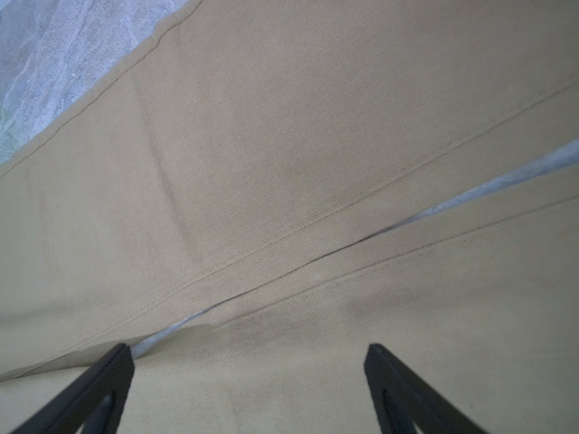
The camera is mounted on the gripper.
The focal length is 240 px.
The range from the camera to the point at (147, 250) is 7.7 in.
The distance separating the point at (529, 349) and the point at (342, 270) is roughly 3.9 in.
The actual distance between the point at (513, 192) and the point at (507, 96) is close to 2.0 in.
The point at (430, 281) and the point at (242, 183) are 5.3 in apart.
